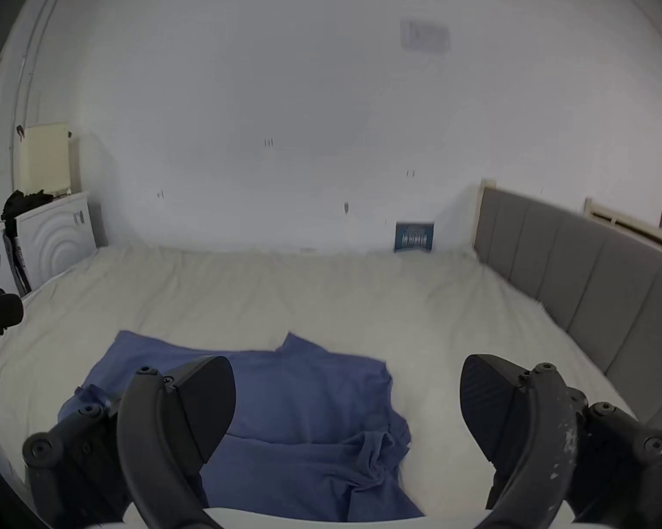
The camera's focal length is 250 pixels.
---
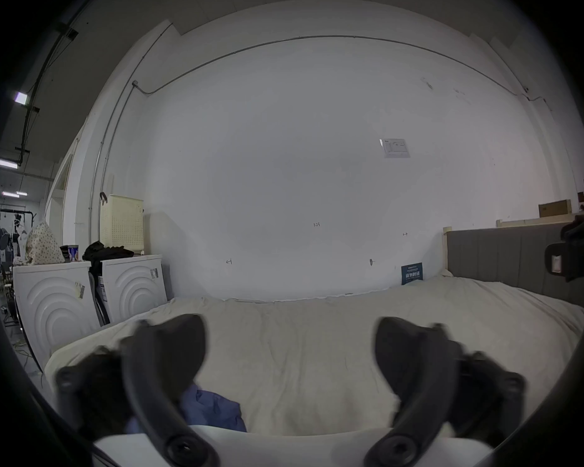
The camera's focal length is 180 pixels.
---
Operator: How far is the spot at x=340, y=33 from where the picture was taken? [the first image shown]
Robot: Roughly 724 mm
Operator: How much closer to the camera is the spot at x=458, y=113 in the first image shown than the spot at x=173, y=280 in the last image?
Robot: 465 mm
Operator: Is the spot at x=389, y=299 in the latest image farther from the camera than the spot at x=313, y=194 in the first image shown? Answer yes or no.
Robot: No
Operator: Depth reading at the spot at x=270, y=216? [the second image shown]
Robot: Roughly 1192 mm
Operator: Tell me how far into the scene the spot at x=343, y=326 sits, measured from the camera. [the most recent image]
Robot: Roughly 627 mm
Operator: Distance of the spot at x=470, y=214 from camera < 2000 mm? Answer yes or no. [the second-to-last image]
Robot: Yes
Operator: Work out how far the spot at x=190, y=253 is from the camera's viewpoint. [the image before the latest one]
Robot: Roughly 1002 mm
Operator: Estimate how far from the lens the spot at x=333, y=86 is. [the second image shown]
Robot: Roughly 1161 mm
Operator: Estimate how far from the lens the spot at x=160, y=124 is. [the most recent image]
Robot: Roughly 1406 mm
